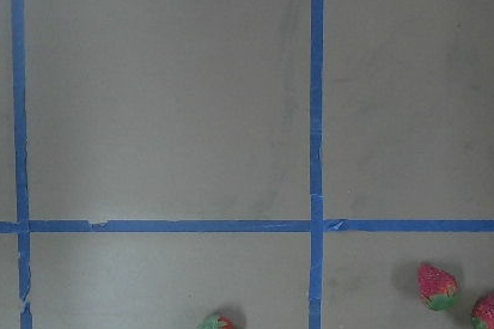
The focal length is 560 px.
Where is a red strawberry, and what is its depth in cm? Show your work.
Pixel: (438, 286)
Edge pixels: (437, 268), (437, 310)
Apparent size = 310 - 268 = 42 px
Actual size ≈ 3.3 cm
Distance from the camera = focal length · actual size / apparent size = 560 · 3.3 / 42 = 44.0 cm
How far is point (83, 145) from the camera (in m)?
0.451
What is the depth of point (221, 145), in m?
0.451
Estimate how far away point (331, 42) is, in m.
0.443
